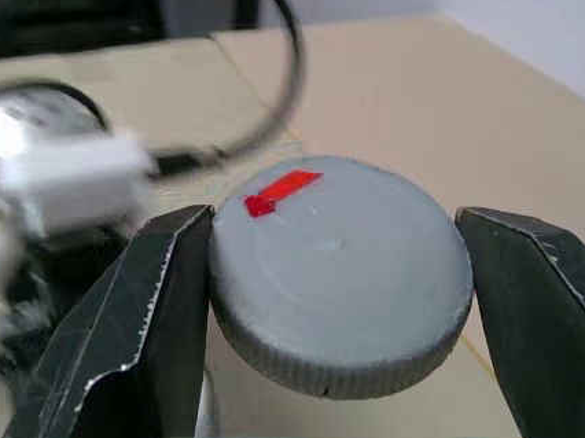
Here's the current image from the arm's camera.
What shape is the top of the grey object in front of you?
Round
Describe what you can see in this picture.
A round grey lid with ridged sides and a red mark on top is between two dark gripper fingers above a pale surface, with a blurry white object and a dark cable to the left.
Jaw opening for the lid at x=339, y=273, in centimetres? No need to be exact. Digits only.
4
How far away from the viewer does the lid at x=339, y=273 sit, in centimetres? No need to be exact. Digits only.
9
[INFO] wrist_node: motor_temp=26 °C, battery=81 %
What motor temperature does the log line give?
The motor temperature is 26 °C.
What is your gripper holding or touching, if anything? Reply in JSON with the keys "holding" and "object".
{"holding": true, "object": "round grey lid with ridged sides"}
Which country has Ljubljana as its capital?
Slovenia
